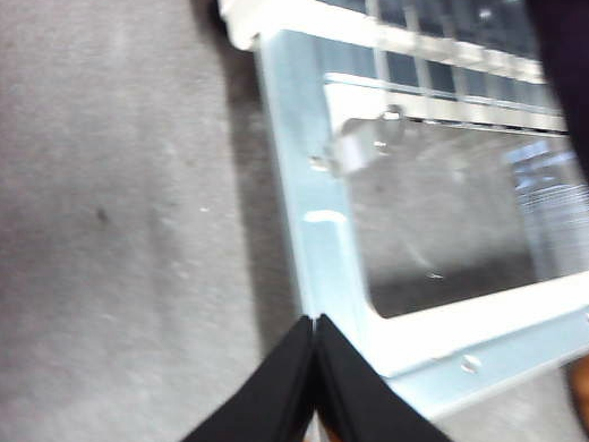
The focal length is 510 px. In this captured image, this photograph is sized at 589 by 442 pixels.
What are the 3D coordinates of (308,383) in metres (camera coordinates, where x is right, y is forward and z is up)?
(0.003, 0.102, -0.032)

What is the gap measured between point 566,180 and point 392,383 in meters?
0.290

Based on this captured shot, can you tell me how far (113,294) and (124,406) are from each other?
3.9 cm

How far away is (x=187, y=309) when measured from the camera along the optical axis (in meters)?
0.206

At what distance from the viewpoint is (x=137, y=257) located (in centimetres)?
20.0

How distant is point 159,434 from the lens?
7.52 inches

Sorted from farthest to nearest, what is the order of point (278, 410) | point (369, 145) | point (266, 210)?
point (266, 210), point (369, 145), point (278, 410)

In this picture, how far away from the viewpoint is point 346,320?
0.654 ft

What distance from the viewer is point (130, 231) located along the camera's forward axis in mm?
201

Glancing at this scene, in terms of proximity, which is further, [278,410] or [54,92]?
[54,92]

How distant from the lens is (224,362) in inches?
8.30

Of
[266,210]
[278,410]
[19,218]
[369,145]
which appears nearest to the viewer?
[278,410]

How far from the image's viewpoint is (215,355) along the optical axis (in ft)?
0.687

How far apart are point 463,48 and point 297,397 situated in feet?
0.916

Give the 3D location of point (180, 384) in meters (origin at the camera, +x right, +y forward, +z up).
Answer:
(-0.043, 0.199, -0.062)

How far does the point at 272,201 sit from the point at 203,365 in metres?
0.079

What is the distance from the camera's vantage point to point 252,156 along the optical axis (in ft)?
0.788

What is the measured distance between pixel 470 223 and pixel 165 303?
0.205 m

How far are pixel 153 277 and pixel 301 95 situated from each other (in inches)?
3.69

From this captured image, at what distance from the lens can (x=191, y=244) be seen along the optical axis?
0.214 metres

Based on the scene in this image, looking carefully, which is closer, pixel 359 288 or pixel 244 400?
pixel 244 400

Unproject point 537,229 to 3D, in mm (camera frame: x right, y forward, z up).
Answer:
(176, 368, -6)

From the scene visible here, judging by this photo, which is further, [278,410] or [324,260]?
[324,260]
